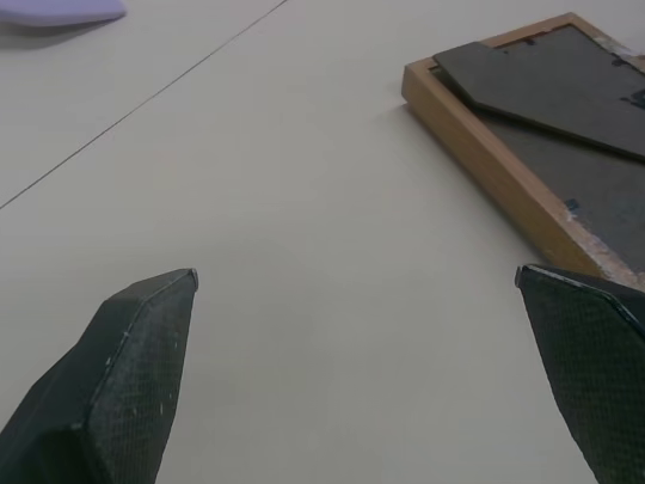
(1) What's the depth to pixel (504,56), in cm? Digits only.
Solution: 25.8
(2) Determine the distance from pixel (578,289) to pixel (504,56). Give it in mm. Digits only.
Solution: 215
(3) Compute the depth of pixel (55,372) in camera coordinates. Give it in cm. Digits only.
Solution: 6.1
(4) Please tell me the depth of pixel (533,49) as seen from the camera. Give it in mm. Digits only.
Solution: 266
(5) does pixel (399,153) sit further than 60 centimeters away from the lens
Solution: No.
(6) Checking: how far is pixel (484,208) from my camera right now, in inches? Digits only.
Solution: 8.8
